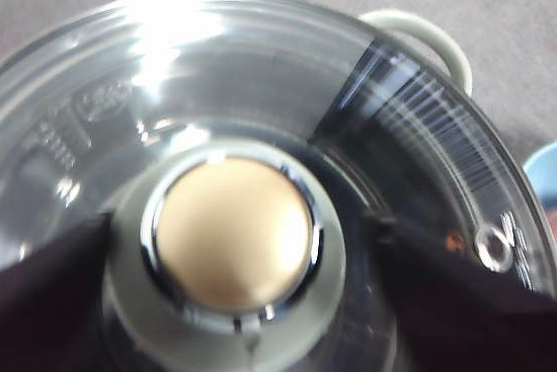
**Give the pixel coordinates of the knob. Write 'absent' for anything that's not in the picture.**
[233, 235]

